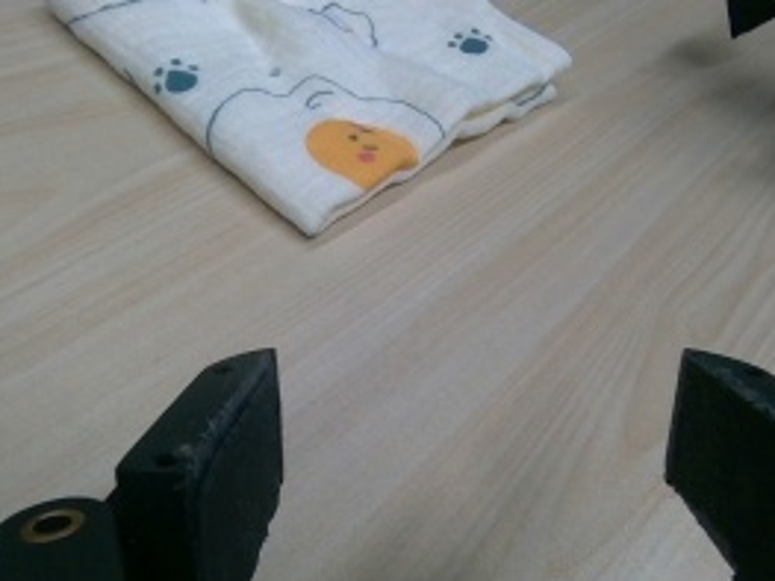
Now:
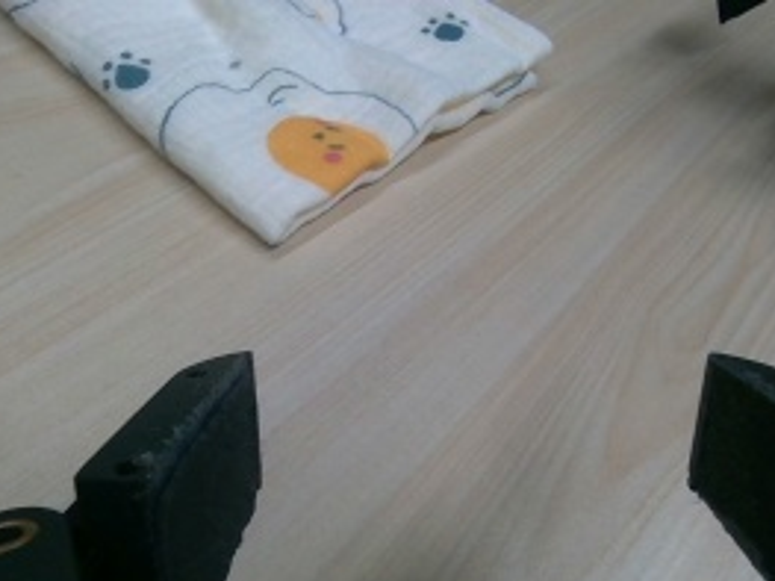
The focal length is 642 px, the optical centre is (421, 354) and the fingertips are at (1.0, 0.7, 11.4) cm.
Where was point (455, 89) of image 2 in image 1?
[480, 98]
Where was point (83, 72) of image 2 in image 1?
[136, 77]
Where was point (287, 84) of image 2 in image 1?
[323, 90]
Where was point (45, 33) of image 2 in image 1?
[101, 43]
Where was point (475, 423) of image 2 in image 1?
[499, 403]
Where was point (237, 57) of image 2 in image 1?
[277, 65]
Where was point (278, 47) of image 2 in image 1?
[315, 57]
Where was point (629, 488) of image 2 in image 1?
[644, 468]
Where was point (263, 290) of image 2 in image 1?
[302, 276]
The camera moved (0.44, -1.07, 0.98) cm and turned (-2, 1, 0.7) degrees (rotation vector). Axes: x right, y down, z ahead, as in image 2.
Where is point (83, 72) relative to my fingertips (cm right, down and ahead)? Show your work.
Match in image 1: (136, 77)
Lens distortion: small
With the camera's turn undone = (136, 77) rotated by (2, -1, -0.7) degrees = (114, 51)
Shift in x = 114 - 83 = 31 px
Pixels from centre = 114 - 421 = -307 px
Depth = (focal length · move right - pixels from centre · move ahead) / shift = (642 · 0.44 - (-307) · 0.98) / 31 = (282.48 - (-300.86)) / 31 = 583.34 / 31 = 18.8 cm
Right of the camera ≈ -10.0 cm
Down from the camera ≈ -8.4 cm
From the fingertips = (right, down, depth) - fingertips = (-10.0, -8.4, 18.8) - (1.0, 0.7, 11.4) = (-11.0, -9.1, 7.4) cm
Between the fingers? no
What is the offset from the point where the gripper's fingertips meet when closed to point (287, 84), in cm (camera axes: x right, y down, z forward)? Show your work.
Match in image 1: (323, 90)
Lens distortion: small
With the camera's turn undone = (323, 90) rotated by (2, -1, -0.7) degrees = (307, 64)
Shift in x = 307 - 287 = 20 px
Pixels from centre = 307 - 421 = -114 px
Depth = (focal length · move right - pixels from centre · move ahead) / shift = (642 · 0.44 - (-114) · 0.98) / 20 = (282.48 - (-111.72)) / 20 = 394.2 / 20 = 19.7 cm
Right of the camera = (x - centre x) · depth / focal length = (287 - 421) · 19.7 / 642 = -4.1 cm
Down from the camera = (y - centre y) · depth / focal length = (84 - 354) · 19.7 / 642 = -8.3 cm
From the fingertips = (right, down, depth) - fingertips = (-4.1, -8.3, 19.7) - (1.0, 0.7, 11.4) = (-5.1, -9.0, 8.3) cm
Between the fingers? no
